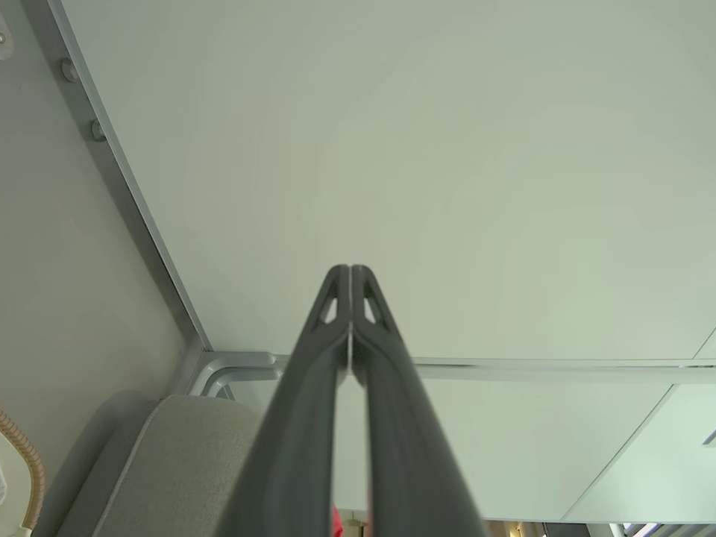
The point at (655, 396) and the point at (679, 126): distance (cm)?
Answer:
About 65.9 cm.
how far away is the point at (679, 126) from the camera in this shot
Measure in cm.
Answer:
About 49.3 cm.
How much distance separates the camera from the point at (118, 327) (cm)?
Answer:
About 67.3 cm.
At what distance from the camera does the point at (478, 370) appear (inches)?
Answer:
About 33.7 in.
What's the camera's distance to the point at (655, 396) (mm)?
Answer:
About 854 mm.
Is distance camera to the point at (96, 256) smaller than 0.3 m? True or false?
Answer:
False.
